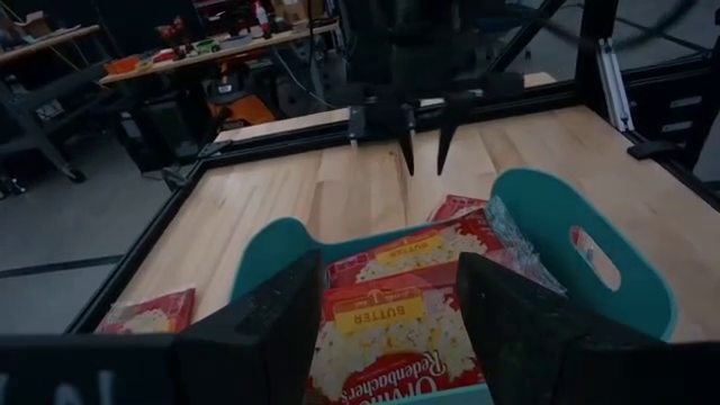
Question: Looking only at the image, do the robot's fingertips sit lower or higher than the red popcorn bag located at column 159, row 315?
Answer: In the image, the robot's fingertips appear higher than the red popcorn bag located at column 159, row 315.

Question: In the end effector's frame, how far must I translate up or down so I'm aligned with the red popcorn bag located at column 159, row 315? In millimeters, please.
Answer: The gripper should go 205 millimeters down.

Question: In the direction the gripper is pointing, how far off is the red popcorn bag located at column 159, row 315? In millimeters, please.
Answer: About 250 millimeters.

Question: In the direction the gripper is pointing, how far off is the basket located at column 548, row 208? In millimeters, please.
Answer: About 192 millimeters.

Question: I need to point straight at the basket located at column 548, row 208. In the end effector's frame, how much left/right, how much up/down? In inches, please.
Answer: It's 5.8 inches right and 2.0 inches down in the gripper's frame.

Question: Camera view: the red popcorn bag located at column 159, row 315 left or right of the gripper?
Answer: The red popcorn bag located at column 159, row 315? left.

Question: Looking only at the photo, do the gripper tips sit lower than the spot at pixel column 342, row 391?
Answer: No.

